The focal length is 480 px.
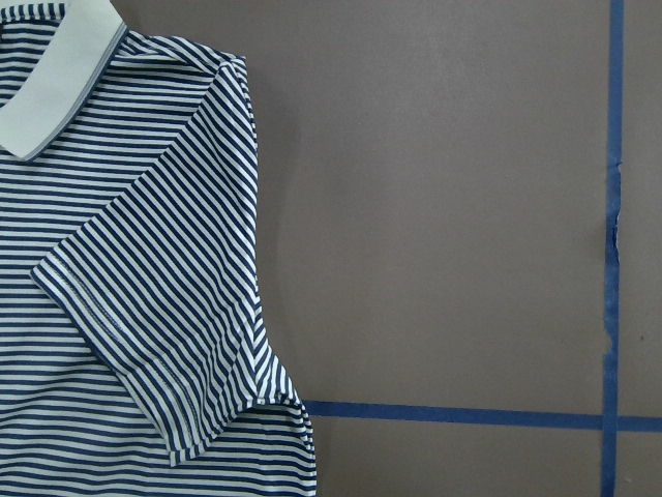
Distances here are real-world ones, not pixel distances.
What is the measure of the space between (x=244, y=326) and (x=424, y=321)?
119 millimetres

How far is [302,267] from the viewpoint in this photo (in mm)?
323

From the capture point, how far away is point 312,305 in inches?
12.64

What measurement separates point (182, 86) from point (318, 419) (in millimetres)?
244

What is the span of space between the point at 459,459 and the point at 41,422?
0.272 meters

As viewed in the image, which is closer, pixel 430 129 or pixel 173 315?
pixel 173 315

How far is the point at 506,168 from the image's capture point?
0.332 metres

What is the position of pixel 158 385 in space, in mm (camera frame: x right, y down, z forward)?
(-111, 89, 306)

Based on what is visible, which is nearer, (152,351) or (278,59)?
(152,351)

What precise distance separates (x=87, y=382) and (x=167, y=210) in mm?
122

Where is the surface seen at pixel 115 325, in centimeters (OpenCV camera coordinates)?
(-13.9, 5.0, 30.7)

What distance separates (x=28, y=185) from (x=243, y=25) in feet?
0.600

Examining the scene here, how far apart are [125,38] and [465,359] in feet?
1.051

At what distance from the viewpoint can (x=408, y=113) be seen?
0.333 m

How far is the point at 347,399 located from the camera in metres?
0.316

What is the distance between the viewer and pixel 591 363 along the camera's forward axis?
0.322 meters

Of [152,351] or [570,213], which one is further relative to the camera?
[570,213]

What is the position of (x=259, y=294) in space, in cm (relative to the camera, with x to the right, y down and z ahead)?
(-4.9, 3.2, 32.1)

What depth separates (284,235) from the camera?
0.325m

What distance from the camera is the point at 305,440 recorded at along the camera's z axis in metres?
0.301

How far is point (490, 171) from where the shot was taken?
1.087 ft
